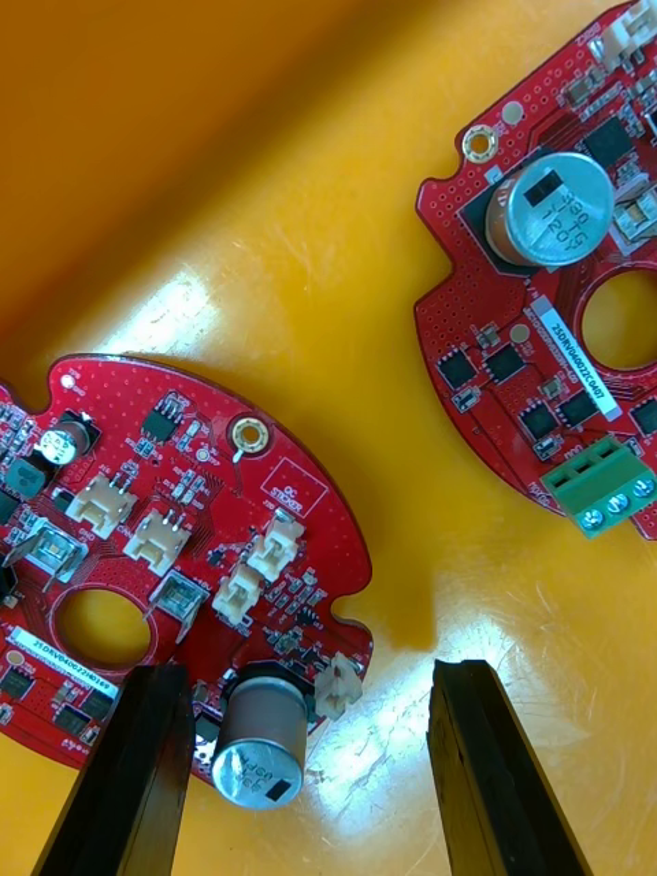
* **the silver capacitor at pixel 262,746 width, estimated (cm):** 1.5
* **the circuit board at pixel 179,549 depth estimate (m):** 0.095
